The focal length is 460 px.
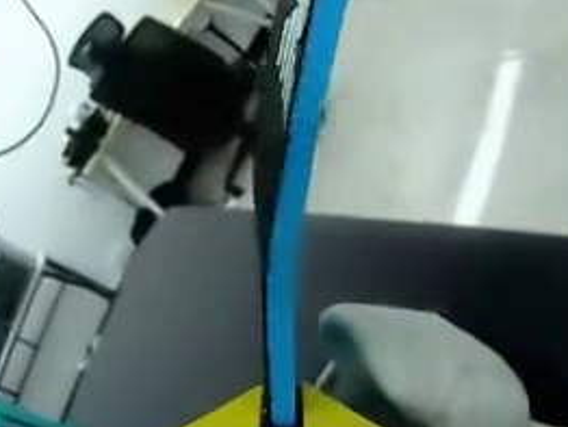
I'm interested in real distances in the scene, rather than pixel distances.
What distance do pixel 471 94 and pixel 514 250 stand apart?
1.370m

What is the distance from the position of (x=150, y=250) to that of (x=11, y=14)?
102.51 inches

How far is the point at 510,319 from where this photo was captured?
20.7cm

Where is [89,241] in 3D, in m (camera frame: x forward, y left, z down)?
(2.745, 1.240, 0.179)

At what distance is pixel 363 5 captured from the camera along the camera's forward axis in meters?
2.422

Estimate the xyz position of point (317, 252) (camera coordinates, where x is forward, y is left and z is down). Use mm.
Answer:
(363, -27, 31)

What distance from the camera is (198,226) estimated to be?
58.9 centimetres

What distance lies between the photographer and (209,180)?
2729 mm

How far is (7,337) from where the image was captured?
7.090ft

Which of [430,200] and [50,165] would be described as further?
[50,165]

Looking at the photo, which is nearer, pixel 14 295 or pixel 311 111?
pixel 311 111

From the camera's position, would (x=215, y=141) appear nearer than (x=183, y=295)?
No

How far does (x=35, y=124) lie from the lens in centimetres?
249.0

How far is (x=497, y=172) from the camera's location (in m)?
1.196

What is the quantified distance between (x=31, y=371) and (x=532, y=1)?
3.410 m

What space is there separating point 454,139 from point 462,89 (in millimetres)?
218

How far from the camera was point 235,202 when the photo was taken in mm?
2365

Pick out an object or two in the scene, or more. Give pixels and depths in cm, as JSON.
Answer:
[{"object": "insole", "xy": [291, 226], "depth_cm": 8.8}, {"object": "sneaker", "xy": [447, 410], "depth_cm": 11.9}]
